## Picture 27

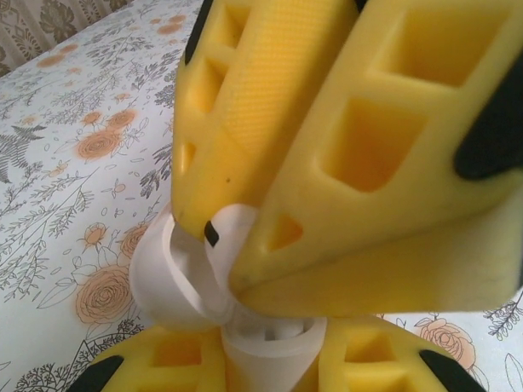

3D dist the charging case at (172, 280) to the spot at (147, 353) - 2.1 cm.
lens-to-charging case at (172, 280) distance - 5.2 cm.
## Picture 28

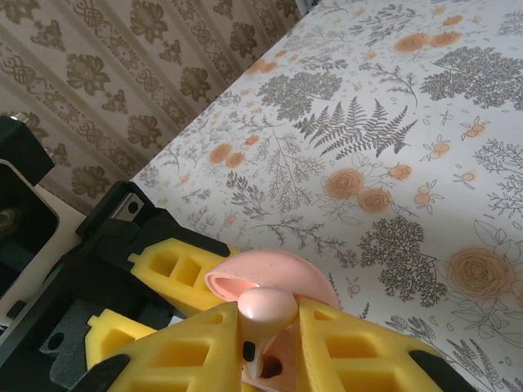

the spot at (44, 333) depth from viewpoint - 11.7 cm.
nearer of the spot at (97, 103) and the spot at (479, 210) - The spot at (479, 210).
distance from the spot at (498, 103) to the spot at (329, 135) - 17.3 cm.
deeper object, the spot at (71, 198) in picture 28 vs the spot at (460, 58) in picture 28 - The spot at (71, 198) in picture 28.
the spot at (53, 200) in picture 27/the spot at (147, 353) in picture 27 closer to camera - The spot at (147, 353) in picture 27.
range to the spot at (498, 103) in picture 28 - 30.8 cm.
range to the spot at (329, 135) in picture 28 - 39.5 cm.
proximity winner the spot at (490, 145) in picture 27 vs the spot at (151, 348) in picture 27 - The spot at (490, 145) in picture 27.
